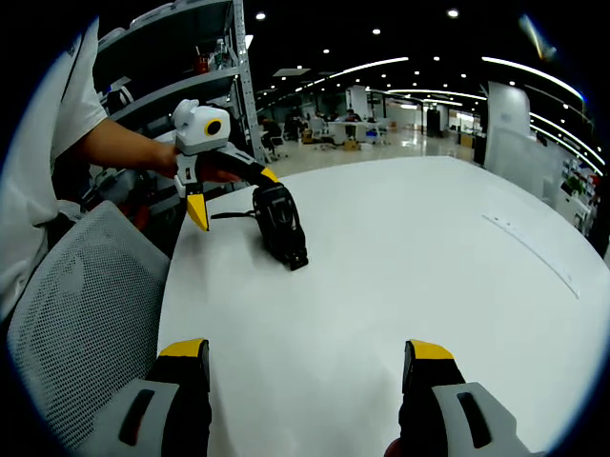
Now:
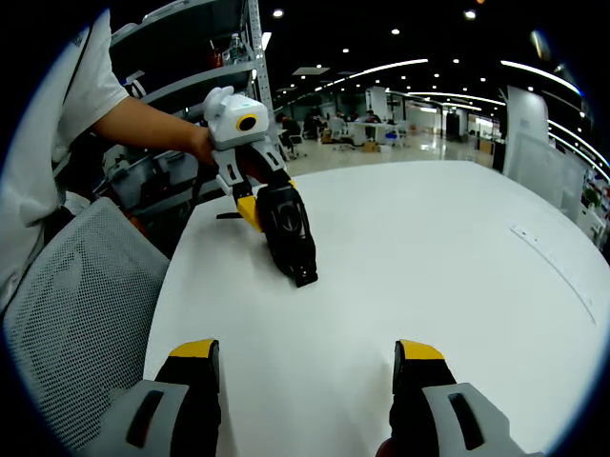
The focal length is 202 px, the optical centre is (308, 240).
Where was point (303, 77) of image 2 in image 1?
[284, 78]
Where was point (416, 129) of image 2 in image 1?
[396, 126]
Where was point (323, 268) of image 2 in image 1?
[313, 257]
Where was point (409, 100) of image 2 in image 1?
[389, 98]
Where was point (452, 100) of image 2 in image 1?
[432, 96]
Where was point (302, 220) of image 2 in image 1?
[293, 213]
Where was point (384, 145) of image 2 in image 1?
[365, 143]
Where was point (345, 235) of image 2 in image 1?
[334, 227]
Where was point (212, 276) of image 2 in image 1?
[215, 270]
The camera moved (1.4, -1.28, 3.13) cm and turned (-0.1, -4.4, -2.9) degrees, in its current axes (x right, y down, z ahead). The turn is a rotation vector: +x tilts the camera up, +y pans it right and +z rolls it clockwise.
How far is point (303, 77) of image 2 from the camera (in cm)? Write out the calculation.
In image 1: (284, 78)
Lens distortion: too large to triangulate
Depth by eye ≈ 447.5 cm
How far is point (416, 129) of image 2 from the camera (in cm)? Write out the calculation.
In image 1: (396, 126)
Lens distortion: too large to triangulate
Depth by eye ≈ 452.2 cm
